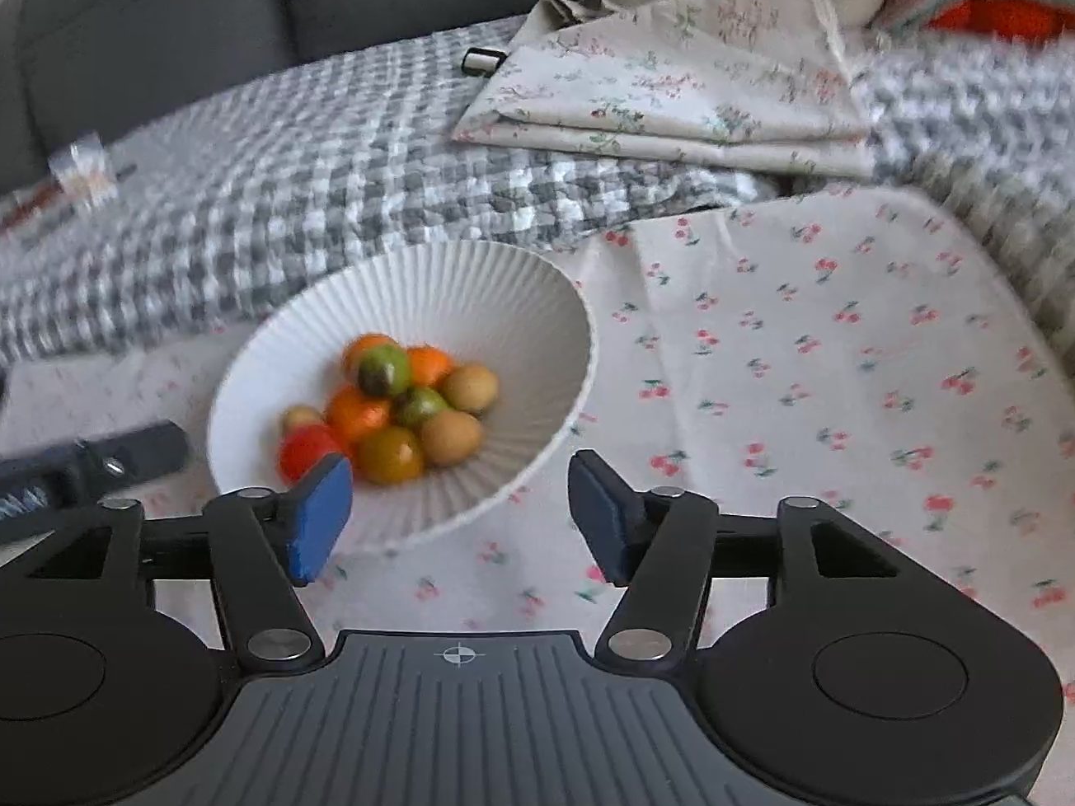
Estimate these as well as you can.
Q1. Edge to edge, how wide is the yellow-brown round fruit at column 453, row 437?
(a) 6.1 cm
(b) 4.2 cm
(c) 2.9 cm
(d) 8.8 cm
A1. c

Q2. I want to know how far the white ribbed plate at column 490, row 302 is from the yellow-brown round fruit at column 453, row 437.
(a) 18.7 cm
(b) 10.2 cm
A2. b

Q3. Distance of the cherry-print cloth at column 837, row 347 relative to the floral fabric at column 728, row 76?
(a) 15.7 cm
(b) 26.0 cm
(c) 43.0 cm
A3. b

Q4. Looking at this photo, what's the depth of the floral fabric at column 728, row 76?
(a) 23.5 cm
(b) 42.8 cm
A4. b

